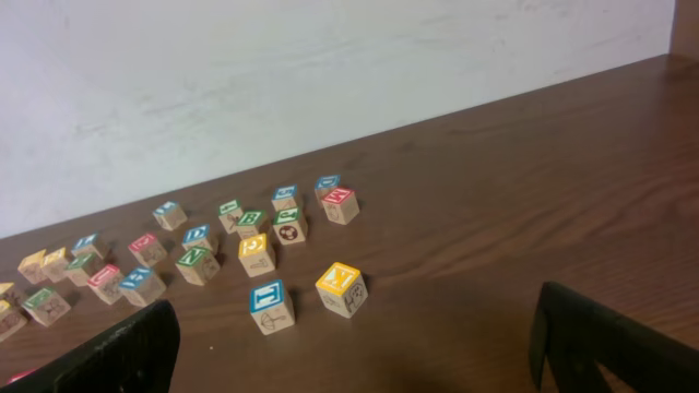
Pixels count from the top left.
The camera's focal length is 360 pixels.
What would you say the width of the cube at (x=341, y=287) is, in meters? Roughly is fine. roughly 0.04 meters
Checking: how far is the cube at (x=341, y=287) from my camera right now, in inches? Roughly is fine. roughly 12 inches
